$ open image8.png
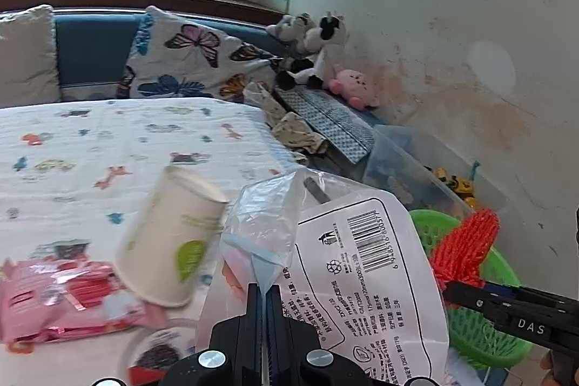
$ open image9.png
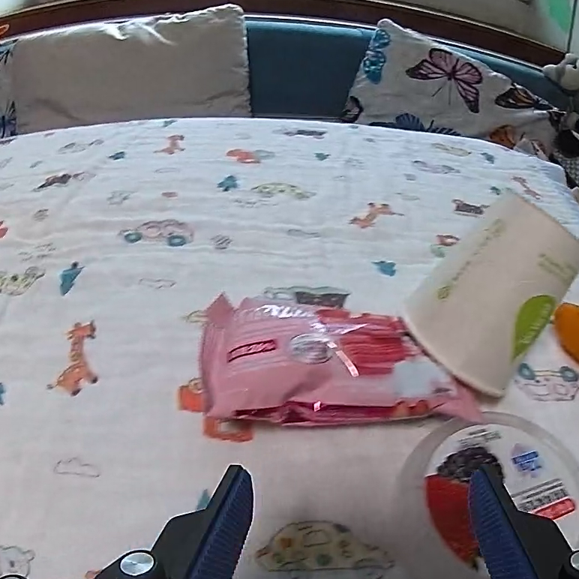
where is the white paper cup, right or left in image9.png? Right
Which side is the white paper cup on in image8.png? Left
